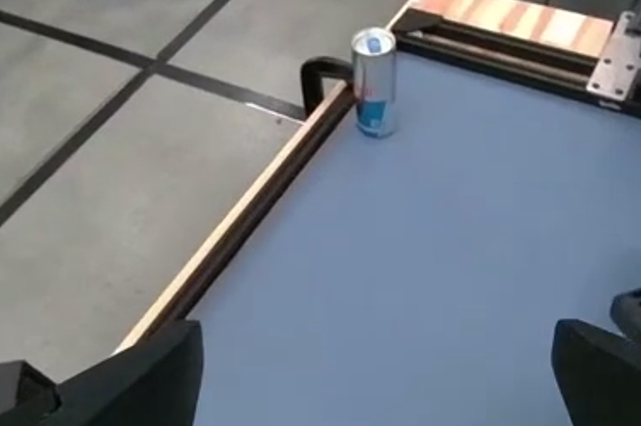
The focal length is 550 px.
How much is the width of the slim blue can at pixel [374, 41] (cm)?

I'd say 5.3 centimeters.

What's the z-distance of the slim blue can at pixel [374, 41] from the camera (cm)?

That's 66.0 centimeters.

How long is the slim blue can at pixel [374, 41], measured along its longest visible side (cm)?

Somewhere around 14.0 centimeters.

